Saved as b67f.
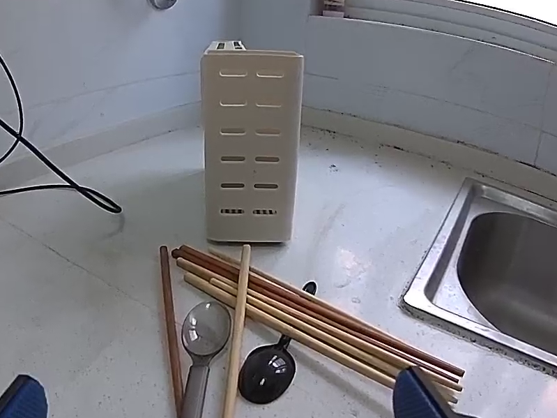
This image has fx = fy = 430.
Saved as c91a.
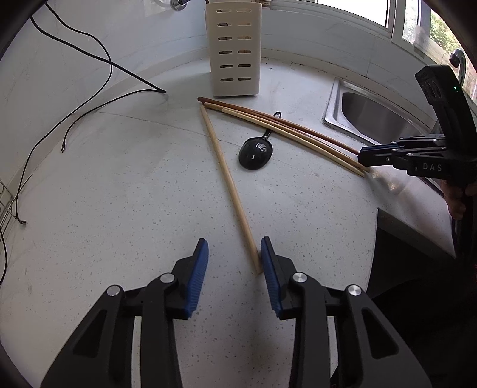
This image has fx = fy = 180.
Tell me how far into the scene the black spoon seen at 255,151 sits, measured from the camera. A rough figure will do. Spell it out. seventeen centimetres
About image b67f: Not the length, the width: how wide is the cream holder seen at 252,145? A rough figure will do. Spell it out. eight centimetres
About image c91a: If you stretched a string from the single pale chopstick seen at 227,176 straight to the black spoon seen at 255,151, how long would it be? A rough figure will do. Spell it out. four centimetres
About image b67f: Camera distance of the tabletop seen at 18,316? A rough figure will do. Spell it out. thirty centimetres
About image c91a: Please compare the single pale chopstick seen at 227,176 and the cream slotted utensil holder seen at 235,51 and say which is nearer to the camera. the single pale chopstick
